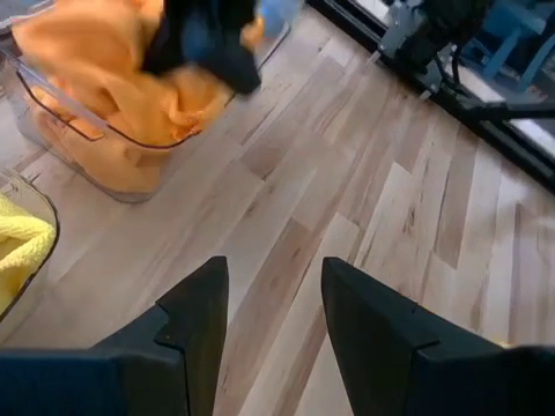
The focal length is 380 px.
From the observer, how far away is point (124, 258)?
31.3 centimetres

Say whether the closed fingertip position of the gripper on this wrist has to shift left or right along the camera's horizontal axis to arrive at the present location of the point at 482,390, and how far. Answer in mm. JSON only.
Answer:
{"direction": "right", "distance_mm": 25}

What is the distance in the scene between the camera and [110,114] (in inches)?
11.19

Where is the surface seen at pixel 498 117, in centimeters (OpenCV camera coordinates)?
(37.2, -15.4, 66.4)

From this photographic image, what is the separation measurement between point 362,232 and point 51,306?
0.333 metres

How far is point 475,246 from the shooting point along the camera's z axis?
1.774ft

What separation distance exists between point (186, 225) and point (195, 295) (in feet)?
0.941

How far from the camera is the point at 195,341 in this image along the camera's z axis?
62 mm

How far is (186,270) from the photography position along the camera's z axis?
1.095 ft

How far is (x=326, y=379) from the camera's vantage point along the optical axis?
0.348 meters

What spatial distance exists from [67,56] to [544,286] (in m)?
0.659

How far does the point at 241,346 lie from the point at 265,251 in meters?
0.097

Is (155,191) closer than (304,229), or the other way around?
(155,191)

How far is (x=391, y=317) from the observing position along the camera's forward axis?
0.235ft

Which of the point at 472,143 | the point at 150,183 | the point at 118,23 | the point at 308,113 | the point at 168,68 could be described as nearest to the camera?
the point at 118,23

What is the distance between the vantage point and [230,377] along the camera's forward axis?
309 mm

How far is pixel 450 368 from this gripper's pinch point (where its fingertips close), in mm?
60

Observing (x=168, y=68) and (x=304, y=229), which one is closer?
(x=168, y=68)

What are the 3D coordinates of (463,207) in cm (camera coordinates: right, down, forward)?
(27.0, -0.1, 57.1)

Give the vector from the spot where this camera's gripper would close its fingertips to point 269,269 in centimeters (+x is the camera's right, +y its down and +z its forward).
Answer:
(-0.9, 4.2, 26.5)

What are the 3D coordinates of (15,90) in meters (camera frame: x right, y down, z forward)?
(-0.205, -0.092, 0.275)

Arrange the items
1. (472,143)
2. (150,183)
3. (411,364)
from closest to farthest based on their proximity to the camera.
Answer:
(411,364) → (150,183) → (472,143)

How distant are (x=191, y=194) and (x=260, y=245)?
87 mm

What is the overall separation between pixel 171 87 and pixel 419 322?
0.283 m

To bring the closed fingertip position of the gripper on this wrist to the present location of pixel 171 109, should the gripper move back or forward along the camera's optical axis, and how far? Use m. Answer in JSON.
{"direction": "forward", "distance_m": 0.186}

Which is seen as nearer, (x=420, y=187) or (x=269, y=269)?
(x=269, y=269)

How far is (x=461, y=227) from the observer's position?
0.549m
